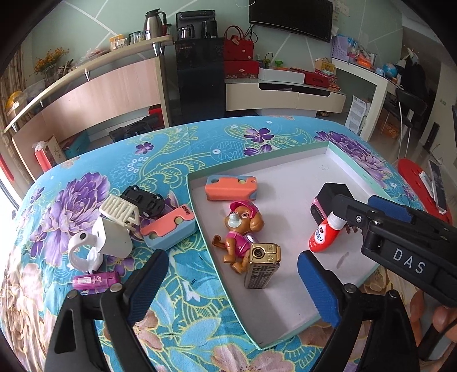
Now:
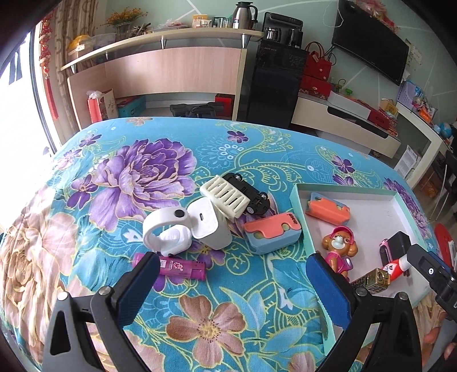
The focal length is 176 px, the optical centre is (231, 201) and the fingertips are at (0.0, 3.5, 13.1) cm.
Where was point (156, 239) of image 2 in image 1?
[83, 262]
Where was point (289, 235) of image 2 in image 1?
[182, 227]
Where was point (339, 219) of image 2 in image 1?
[242, 194]
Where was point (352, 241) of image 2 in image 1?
[253, 213]
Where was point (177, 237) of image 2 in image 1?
[93, 255]
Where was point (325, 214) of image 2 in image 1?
[225, 194]
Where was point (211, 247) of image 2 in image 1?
[121, 257]
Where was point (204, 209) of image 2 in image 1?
[98, 226]
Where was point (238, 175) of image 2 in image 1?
[135, 186]
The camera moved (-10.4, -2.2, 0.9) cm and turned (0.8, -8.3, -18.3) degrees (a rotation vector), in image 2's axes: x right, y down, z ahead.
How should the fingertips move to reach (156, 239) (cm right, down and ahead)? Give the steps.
In image 1: (83, 262)
Lens distortion: too large to triangulate
Depth by eye ~ 17.6 cm
Right of the camera ~ -8.2 cm
Down from the camera ~ 4.1 cm
From the fingertips = (right, down, depth) - fingertips = (-8.2, 4.1, 17.6) - (0.0, 3.5, 13.1) = (-8.2, 0.6, 4.5) cm
Between the fingers? no
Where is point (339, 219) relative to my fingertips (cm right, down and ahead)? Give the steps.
In image 1: (242, 194)
Lens distortion: too large to triangulate
Depth by eye ~ 21.5 cm
Right of the camera ~ 15.3 cm
Down from the camera ~ 2.5 cm
From the fingertips = (right, down, depth) - fingertips = (15.3, 2.5, 21.5) - (0.0, 3.5, 13.1) = (15.3, -1.0, 8.4) cm
Between the fingers? no
